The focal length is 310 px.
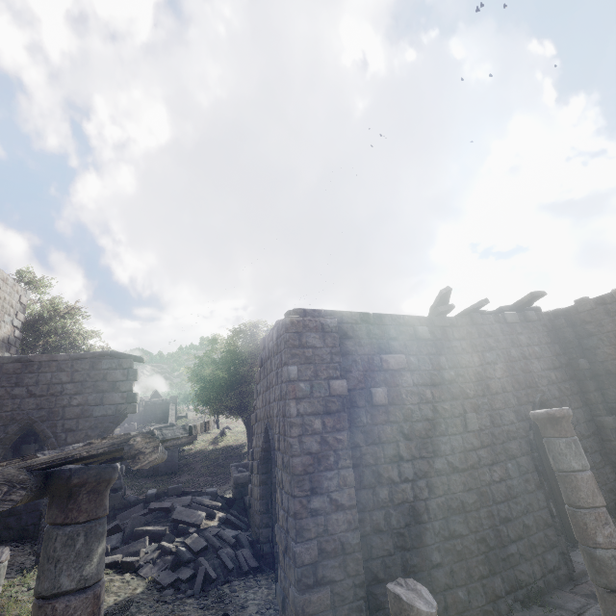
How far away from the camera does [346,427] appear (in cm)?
661

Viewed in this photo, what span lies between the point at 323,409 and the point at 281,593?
359cm

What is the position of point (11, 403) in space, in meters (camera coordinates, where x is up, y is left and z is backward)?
(-3.23, 10.01, -10.38)

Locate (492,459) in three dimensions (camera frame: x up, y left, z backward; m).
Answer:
(-3.94, -4.79, -8.00)

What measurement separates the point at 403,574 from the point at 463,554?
61.3 inches

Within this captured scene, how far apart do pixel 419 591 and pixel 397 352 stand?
16.7 ft

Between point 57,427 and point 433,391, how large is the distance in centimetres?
1230

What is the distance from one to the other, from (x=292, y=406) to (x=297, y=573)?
2.83m

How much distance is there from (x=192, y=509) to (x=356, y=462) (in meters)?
8.37

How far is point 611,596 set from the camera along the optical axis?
443 cm

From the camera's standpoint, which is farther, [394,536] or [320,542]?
[394,536]

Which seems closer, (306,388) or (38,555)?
(306,388)

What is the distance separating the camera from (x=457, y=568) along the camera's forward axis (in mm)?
6648

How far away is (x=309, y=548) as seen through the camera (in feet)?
18.5

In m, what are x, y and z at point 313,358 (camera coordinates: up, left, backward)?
(-1.13, -0.12, -6.89)

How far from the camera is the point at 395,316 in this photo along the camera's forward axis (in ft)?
28.4

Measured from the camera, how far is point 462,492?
7359mm

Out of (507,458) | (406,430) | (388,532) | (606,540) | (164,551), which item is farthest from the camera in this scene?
(164,551)

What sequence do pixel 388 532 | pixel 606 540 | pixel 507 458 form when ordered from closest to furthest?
pixel 606 540 → pixel 388 532 → pixel 507 458

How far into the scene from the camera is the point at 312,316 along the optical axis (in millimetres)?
7648

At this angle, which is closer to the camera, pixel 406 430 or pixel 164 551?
pixel 406 430

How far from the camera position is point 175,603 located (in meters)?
7.12

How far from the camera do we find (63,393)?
10961 mm
